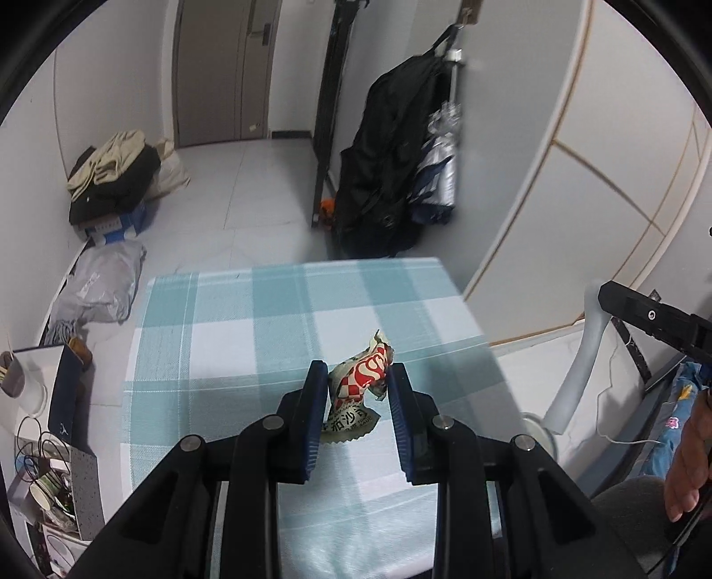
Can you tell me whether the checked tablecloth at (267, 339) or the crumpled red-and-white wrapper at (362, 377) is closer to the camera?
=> the crumpled red-and-white wrapper
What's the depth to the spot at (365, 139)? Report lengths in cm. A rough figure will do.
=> ~41 centimeters
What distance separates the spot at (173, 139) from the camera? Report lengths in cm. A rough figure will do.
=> ~163 centimeters
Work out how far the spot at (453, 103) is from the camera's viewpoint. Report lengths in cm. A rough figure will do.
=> ~36 centimeters
